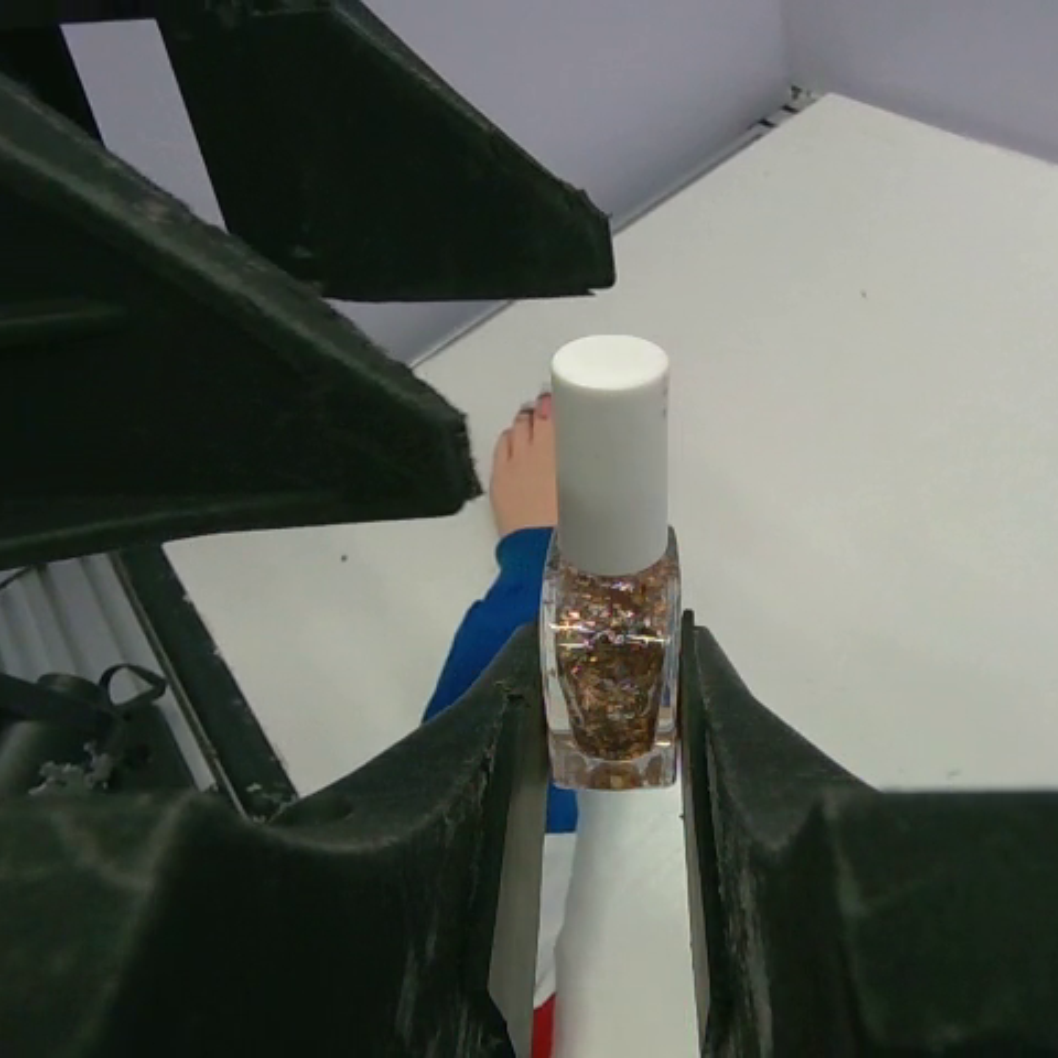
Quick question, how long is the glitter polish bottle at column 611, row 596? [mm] Approximately 66 mm.
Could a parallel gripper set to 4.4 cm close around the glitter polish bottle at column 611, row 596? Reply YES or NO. YES
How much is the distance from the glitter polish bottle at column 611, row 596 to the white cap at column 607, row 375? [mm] Looks like 32 mm.
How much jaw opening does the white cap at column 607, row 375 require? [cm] I'd put it at 1.4 cm.
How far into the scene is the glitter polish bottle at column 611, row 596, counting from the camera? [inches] 4.8 in.
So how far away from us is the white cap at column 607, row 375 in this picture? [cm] Estimated at 10.6 cm.
